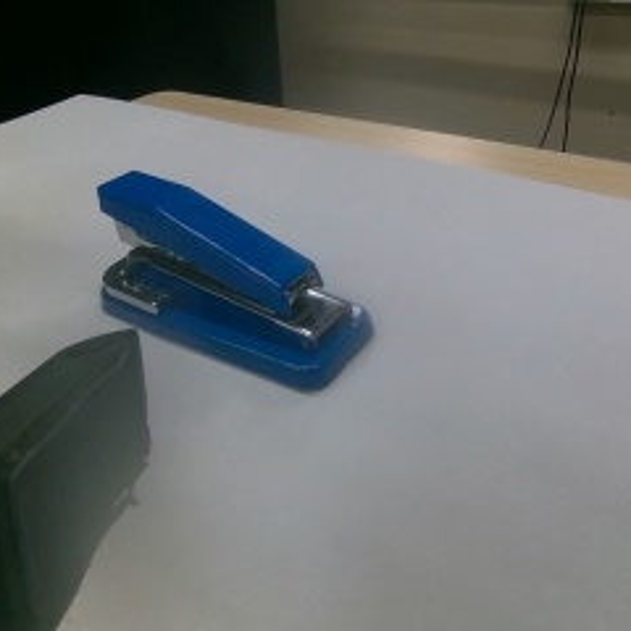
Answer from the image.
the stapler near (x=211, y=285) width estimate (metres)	0.057
